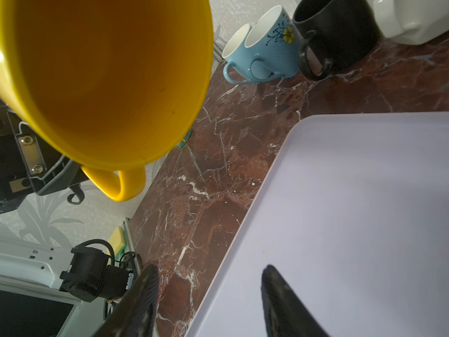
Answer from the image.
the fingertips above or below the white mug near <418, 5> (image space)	below
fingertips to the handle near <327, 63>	0.342m
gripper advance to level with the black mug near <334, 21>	0.252m
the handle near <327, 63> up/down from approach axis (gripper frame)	up by 0.068m
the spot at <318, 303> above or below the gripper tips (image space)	below
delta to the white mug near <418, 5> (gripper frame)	right by 0.216m, then up by 0.123m, then forward by 0.183m
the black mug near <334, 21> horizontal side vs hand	right
